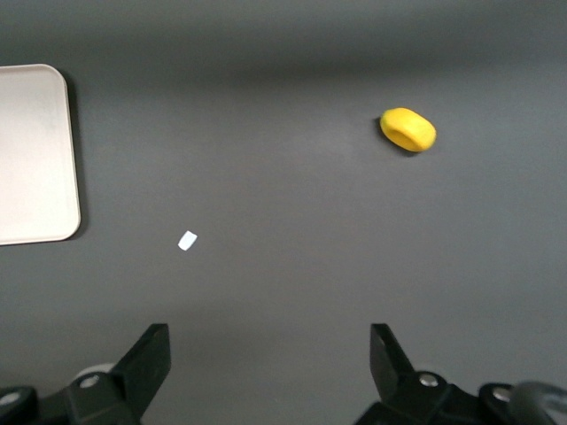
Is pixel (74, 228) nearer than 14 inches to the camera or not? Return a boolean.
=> False
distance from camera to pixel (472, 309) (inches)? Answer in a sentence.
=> The distance from the camera to pixel (472, 309) comes out to 22 inches.
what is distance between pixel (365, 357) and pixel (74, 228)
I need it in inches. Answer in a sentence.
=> From pixel (365, 357) to pixel (74, 228) it is 20 inches.
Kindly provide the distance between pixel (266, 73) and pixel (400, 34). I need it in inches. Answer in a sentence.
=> The straight-line distance between pixel (266, 73) and pixel (400, 34) is 9 inches.
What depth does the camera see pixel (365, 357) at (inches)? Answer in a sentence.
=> Pixel (365, 357) lies at roughly 22 inches from the camera.
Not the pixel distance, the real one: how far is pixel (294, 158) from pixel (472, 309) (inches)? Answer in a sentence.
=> Measured point to point, pixel (294, 158) and pixel (472, 309) are 15 inches apart.
